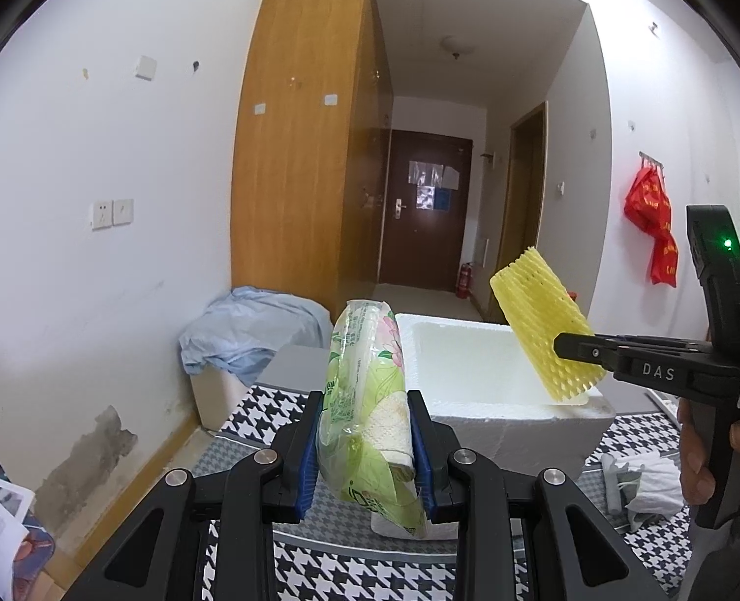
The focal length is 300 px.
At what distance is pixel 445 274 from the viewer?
3.895 metres

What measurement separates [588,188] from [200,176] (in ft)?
6.231

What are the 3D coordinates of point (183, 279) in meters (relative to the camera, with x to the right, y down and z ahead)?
(-0.780, -0.099, 1.096)

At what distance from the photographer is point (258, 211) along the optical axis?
54.29 inches

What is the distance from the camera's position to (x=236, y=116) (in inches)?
48.27

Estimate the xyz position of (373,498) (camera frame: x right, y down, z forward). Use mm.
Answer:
(1, 59, 76)

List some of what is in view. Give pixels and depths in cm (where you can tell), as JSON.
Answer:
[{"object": "houndstooth cloth", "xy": [362, 584]}, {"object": "green floral tissue pack", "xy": [368, 402], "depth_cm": 9.4}, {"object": "yellow foam net", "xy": [541, 323]}, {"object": "white foam box", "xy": [490, 402]}]

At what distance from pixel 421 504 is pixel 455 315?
124.66 inches

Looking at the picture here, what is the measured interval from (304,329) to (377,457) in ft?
3.975

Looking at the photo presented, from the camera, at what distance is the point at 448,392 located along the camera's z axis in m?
0.335

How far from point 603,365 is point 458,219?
381.8cm

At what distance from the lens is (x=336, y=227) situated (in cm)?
136.7

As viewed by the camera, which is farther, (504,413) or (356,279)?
(356,279)

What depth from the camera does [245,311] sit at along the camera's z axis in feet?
4.270

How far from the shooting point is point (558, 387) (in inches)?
7.39

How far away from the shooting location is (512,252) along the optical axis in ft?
8.605

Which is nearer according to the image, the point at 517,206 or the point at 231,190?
the point at 231,190

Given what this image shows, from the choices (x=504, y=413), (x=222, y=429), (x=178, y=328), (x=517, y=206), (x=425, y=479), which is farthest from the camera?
(x=517, y=206)
